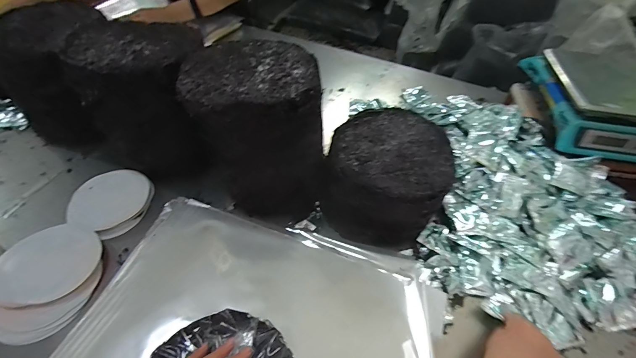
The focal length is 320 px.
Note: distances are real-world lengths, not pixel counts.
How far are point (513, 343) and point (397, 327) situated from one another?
140mm

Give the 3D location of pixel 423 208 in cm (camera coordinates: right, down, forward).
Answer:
(16.3, 4.5, 49.2)

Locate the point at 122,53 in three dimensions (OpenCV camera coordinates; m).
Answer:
(-0.308, -0.197, 0.500)

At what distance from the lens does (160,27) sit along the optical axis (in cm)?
57.3

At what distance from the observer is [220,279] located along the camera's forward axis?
0.498m

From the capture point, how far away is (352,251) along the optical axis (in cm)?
54.1

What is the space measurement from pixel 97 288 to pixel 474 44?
1.632 metres

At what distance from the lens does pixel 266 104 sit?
1.349 feet

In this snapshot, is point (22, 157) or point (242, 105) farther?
point (22, 157)

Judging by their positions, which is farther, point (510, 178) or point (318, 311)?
point (510, 178)

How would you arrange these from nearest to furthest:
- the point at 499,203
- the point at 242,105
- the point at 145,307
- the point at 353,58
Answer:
the point at 242,105 < the point at 145,307 < the point at 499,203 < the point at 353,58

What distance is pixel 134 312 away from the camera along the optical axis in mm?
456

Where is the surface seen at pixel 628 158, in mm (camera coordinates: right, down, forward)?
(609, -41, 623)

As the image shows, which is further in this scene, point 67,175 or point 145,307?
point 67,175

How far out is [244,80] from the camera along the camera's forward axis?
0.458 m

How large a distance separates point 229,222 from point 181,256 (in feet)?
0.302

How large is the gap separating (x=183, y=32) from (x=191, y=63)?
0.096 metres

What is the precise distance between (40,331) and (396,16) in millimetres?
2611

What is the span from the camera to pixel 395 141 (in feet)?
1.804

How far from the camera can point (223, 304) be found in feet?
1.565

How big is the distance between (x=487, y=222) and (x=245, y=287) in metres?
0.430

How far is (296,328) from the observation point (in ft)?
1.477

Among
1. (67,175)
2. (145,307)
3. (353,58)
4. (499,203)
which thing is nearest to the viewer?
(145,307)
